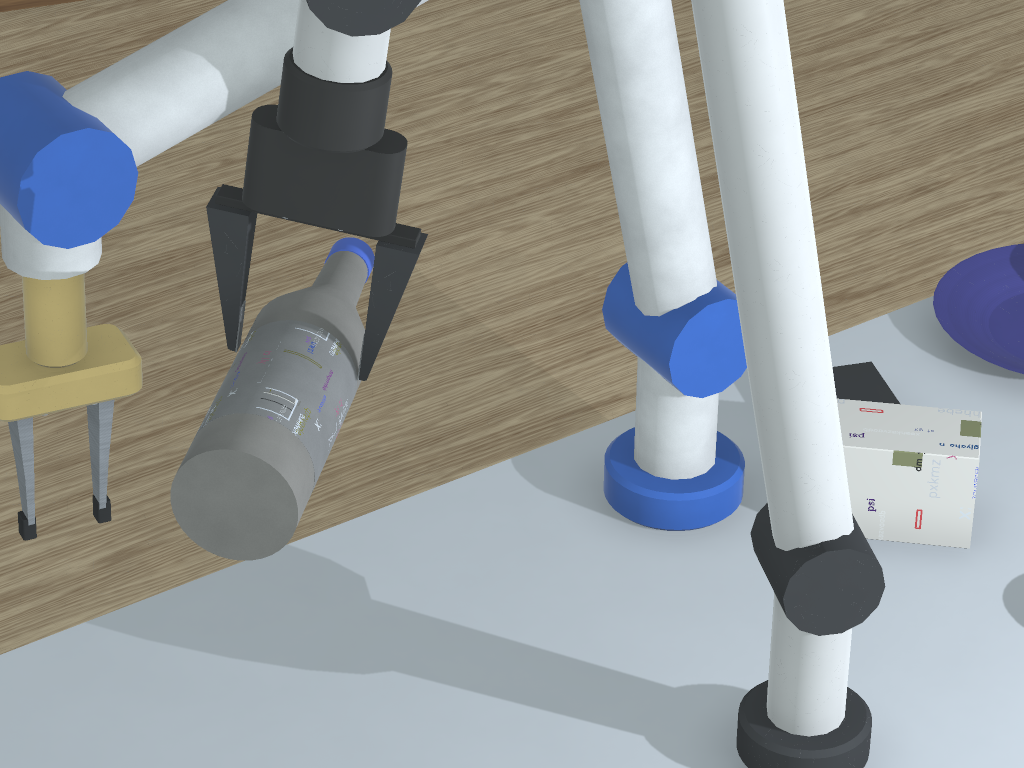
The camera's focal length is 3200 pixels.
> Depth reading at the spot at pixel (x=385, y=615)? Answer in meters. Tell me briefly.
2.35 m, roughly.
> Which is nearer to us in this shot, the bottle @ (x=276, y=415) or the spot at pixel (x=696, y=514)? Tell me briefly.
It looks like the bottle @ (x=276, y=415) is nearer.
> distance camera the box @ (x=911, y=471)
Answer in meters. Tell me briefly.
2.40 m, roughly.
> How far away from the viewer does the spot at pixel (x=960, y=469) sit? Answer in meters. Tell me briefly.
2.40 m, roughly.
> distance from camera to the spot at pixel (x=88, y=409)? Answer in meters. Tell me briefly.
The spot at pixel (x=88, y=409) sits about 2.15 m away.
